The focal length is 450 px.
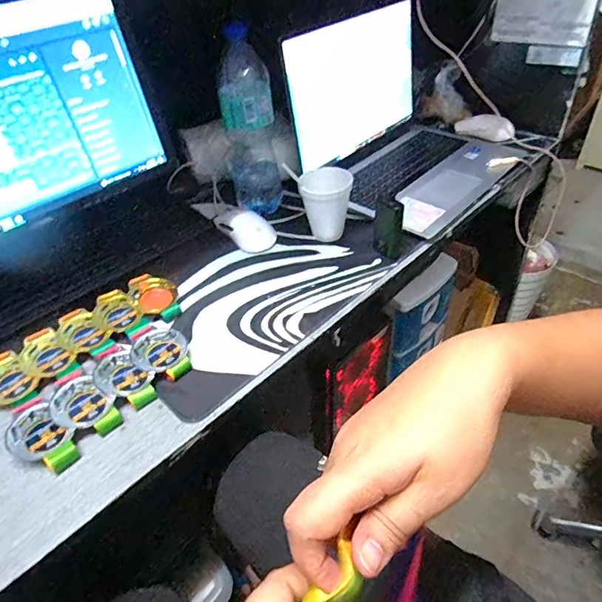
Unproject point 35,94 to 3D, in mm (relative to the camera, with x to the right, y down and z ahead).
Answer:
(-337, -263, 576)

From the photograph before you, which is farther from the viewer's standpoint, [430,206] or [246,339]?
[430,206]

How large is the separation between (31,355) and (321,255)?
1.298ft

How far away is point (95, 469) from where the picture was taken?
0.436 meters

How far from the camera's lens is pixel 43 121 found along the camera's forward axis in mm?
589

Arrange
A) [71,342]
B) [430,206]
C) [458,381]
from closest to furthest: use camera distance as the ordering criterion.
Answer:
1. [458,381]
2. [71,342]
3. [430,206]

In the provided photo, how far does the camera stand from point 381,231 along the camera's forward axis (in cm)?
66.9

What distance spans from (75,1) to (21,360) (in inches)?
17.83

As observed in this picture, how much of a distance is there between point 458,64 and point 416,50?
3.36 inches

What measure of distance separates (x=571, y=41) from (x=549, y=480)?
0.926m

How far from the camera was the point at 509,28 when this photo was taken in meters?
0.856

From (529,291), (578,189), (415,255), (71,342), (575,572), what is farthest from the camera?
(578,189)

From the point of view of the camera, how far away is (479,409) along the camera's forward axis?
21.9 centimetres

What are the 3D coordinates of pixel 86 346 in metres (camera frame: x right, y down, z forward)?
(-0.254, 0.054, 0.538)

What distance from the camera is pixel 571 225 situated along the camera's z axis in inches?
68.18

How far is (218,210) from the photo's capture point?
78.8cm

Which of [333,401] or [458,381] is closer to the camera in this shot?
[458,381]

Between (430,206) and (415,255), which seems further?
(430,206)

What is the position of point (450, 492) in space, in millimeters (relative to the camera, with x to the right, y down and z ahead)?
(68, 87, 207)

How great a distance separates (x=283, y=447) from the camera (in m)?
0.596

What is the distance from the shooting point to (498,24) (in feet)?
2.823

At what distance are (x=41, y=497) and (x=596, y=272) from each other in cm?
176.1

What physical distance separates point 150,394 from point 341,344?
350 mm
